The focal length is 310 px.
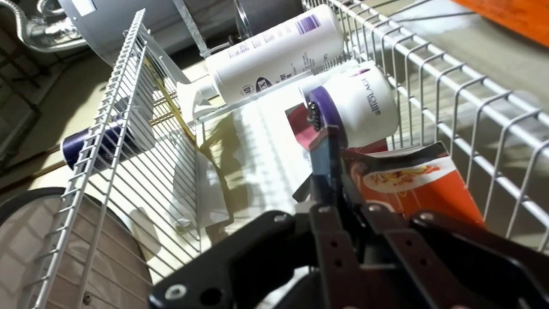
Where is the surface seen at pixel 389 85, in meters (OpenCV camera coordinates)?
(0.135, -0.086, 0.377)

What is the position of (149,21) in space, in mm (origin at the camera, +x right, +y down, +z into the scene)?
(-467, -497, 1154)

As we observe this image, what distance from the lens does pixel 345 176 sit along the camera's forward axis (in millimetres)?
161

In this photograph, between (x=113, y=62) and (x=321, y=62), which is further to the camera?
(x=113, y=62)

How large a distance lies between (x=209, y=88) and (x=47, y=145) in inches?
48.82

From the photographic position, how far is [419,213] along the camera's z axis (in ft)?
0.401

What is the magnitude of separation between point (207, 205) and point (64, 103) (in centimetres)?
146.5

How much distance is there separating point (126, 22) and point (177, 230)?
89.1 cm

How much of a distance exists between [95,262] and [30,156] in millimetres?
1319

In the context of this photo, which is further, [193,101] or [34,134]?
[34,134]

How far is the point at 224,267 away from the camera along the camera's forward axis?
0.306ft

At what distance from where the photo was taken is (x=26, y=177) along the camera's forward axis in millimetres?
1196

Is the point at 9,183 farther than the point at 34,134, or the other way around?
the point at 34,134

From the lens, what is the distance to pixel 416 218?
0.392ft

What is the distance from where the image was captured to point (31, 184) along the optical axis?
1141 millimetres

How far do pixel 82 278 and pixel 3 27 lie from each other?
6.993 ft

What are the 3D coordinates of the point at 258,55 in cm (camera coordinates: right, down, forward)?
(-2.8, -15.4, 47.5)

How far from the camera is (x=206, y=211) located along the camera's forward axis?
70.2 centimetres

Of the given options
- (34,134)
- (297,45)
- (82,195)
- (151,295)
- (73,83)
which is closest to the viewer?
(151,295)

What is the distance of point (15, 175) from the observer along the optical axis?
1244 millimetres

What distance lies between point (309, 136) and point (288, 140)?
27.4 centimetres

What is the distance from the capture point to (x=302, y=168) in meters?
0.699

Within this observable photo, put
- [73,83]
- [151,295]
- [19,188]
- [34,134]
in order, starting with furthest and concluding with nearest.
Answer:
[73,83] > [34,134] > [19,188] > [151,295]
